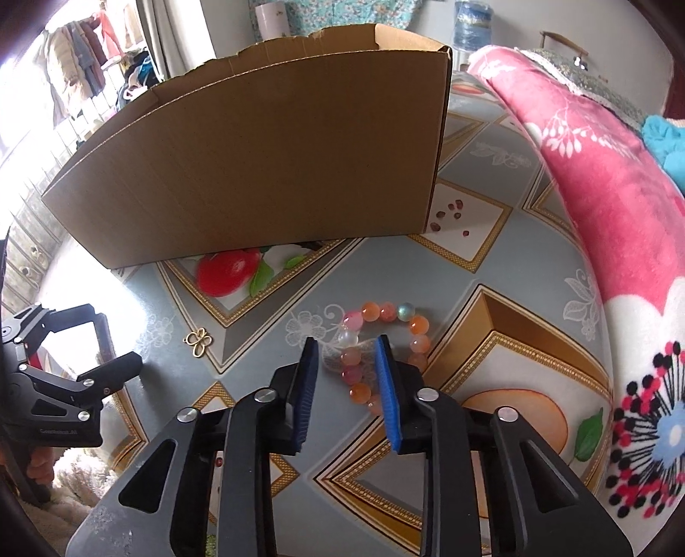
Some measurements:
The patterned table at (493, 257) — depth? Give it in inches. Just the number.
5.5

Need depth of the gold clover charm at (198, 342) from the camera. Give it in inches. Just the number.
5.5

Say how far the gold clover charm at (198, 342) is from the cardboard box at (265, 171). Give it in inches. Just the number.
4.2

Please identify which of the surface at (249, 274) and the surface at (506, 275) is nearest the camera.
surface at (506, 275)

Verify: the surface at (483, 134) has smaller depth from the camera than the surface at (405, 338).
no

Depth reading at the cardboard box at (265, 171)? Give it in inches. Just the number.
4.6

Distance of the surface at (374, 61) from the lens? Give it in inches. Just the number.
2.8

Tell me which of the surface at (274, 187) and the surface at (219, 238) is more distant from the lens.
surface at (219, 238)

